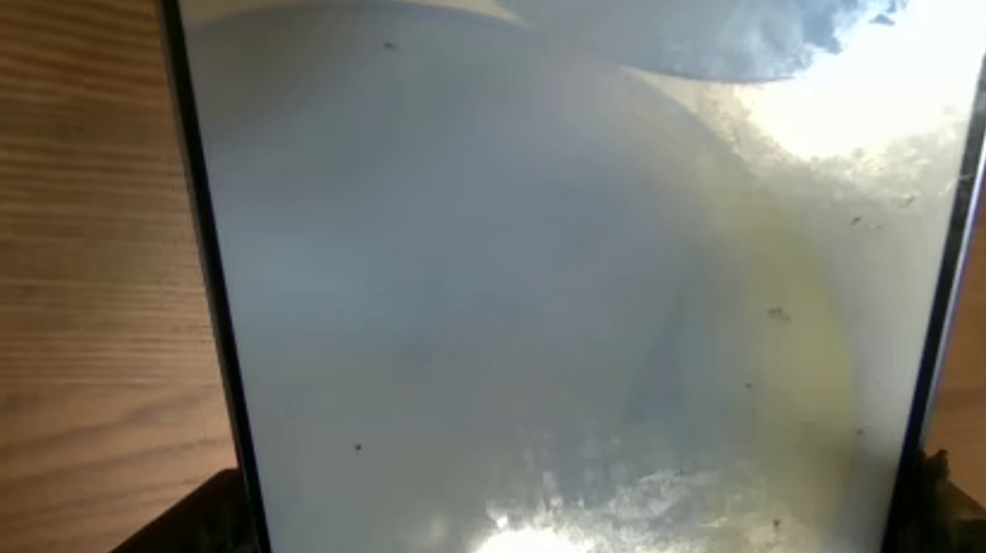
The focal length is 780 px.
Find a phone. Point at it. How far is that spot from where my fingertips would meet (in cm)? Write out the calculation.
Where the fingertips would meet: at (537, 516), depth ≈ 9.5 cm
Phone: at (587, 51), depth ≈ 7.1 cm
Ahead = object depth - fingertip depth = 7.1 - 9.5 = -2.4 cm
Right of the fingertips ≈ 0.5 cm
Down from the fingertips ≈ -5.1 cm
Distance = sqrt(ahead^2 + right^2 + down^2) = sqrt((-2.4)^2 + 0.5^2 + (-5.1)^2) = 5.7 cm
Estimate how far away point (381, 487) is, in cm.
8.9
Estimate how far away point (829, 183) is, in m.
0.075
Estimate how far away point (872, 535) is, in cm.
9.1
